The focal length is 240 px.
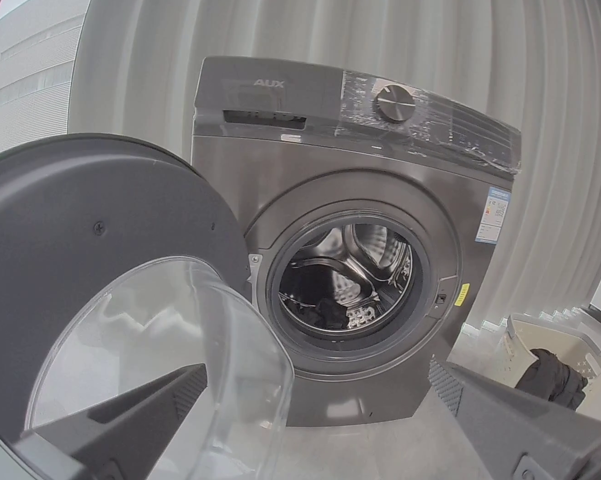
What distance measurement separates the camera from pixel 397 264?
0.75 meters

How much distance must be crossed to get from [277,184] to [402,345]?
432 mm

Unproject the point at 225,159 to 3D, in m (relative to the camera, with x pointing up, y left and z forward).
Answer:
(0.119, 0.111, 0.333)

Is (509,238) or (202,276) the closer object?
(202,276)

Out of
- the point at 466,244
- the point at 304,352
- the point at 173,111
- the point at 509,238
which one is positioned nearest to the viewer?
the point at 466,244

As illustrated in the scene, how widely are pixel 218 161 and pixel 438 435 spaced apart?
3.000 ft

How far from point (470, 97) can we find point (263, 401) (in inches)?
42.64

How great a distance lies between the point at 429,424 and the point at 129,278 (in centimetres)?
87.1

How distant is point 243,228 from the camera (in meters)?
0.37

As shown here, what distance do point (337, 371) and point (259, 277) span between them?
0.29m

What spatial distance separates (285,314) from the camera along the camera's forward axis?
0.49m

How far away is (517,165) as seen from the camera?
0.33m

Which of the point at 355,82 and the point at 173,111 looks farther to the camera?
the point at 173,111

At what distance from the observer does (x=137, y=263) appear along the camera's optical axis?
0.452ft

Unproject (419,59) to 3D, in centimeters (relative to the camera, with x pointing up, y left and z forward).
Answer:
(63.8, -40.8, 64.9)

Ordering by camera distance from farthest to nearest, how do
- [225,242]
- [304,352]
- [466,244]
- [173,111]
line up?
[173,111] → [304,352] → [466,244] → [225,242]

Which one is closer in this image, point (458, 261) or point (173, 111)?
point (458, 261)

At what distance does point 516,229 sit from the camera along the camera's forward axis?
84.5 centimetres

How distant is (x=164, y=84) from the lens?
0.60 meters

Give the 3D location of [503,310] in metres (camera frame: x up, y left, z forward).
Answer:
(-0.388, -1.132, 1.022)

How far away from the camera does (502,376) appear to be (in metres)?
0.49

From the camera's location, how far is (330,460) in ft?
1.54

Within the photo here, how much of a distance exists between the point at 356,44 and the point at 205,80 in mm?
675
